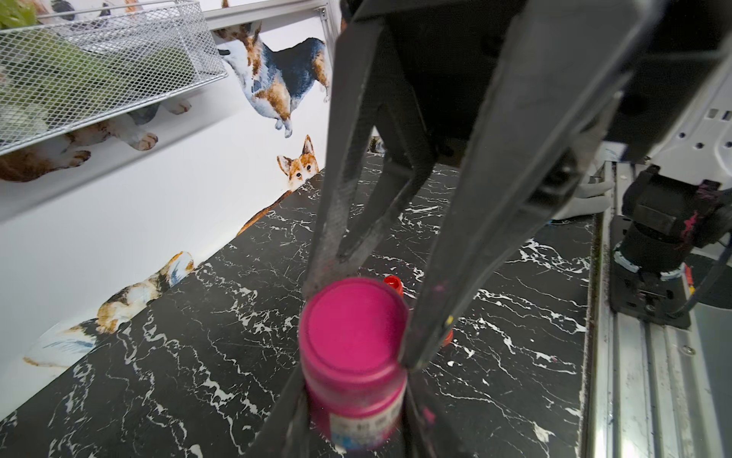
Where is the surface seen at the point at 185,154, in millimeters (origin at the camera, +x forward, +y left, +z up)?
(573, 387, 145)

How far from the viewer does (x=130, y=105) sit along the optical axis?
39.4 cm

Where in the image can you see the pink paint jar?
[357,396]

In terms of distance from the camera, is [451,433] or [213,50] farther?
[213,50]

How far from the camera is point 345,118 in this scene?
0.263 feet

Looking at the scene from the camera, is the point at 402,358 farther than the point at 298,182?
No

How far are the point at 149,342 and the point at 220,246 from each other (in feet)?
0.843

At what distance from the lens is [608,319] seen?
34.0 centimetres

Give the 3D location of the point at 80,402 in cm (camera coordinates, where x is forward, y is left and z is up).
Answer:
(39.8, 43.2, -26.2)

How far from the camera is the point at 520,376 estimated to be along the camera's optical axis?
31.2 cm

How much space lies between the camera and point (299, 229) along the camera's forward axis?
628 mm

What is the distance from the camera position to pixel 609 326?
0.334 m

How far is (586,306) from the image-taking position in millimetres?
357

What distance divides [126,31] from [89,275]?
41.4cm

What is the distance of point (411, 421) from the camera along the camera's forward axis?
75 millimetres

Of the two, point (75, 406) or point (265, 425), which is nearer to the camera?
point (265, 425)

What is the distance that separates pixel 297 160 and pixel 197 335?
1.725 feet

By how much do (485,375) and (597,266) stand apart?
258mm
